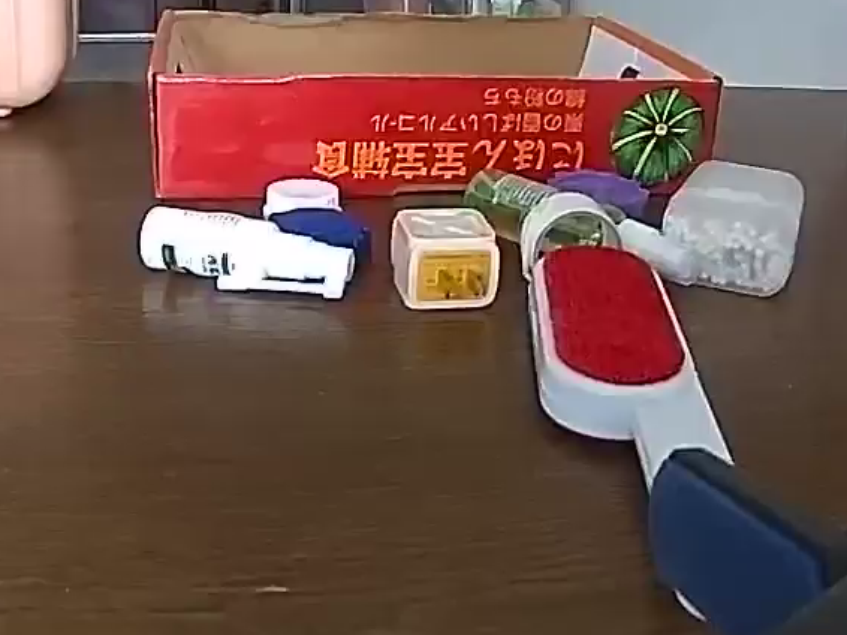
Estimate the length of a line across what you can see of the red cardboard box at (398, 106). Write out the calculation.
Physical size ≈ 32.4 cm
Endpoints: (150, 106), (719, 106)
Size in the image = 719 - 150 = 569 px
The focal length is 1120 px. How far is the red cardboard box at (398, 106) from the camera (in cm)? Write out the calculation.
Depth = focal length × physical size / size in the image = 1120 × 32.4 / 569 = 63.8 cm
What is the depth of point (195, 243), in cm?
50.0
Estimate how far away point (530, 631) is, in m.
0.28
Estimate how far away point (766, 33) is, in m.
1.52
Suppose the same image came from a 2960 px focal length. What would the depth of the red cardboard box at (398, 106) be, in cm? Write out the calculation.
Depth = focal length × physical size / size in the image = 2960 × 32.4 / 569 = 168.5 cm
